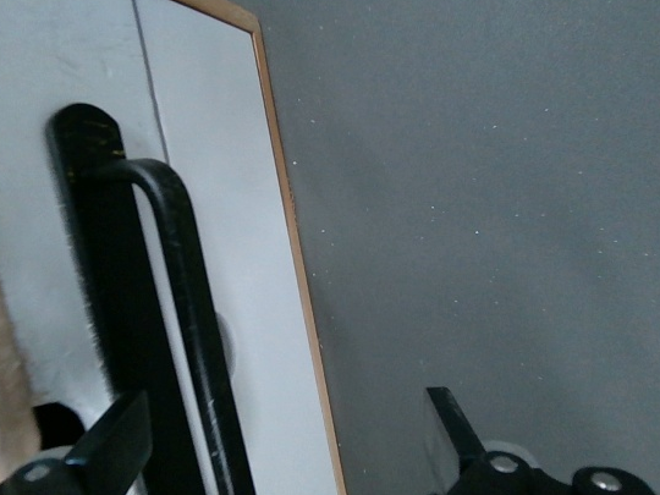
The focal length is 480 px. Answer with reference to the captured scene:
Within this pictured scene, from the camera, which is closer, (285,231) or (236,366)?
(236,366)

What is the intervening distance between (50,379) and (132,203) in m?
0.065

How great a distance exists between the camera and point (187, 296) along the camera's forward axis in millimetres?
155

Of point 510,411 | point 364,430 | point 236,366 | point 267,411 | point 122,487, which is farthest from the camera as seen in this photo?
point 364,430

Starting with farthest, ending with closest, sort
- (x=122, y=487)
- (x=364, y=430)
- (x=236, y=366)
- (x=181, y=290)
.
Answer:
(x=364, y=430)
(x=236, y=366)
(x=181, y=290)
(x=122, y=487)

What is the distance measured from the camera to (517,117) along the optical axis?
257 millimetres

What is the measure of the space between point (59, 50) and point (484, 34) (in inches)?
8.12

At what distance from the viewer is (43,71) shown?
14.5 centimetres

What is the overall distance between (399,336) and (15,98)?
0.792 feet

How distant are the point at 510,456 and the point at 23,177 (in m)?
0.149

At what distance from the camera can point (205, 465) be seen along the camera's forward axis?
0.633ft

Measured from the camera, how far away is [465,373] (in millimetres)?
298

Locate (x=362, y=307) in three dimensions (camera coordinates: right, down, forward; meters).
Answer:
(0.021, 0.039, 0.310)

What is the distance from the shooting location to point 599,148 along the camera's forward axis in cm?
24.8

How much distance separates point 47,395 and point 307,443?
0.624 feet

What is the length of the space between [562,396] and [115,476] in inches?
9.85

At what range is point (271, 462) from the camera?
9.86 inches

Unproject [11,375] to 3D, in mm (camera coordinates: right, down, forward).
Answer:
(-87, 35, 127)

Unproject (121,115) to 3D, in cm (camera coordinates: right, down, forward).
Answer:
(-7.9, -5.0, 17.6)

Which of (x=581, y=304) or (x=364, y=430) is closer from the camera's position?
(x=581, y=304)

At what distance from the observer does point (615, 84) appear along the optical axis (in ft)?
0.786

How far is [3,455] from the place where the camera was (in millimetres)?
125

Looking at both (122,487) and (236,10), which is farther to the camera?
(236,10)
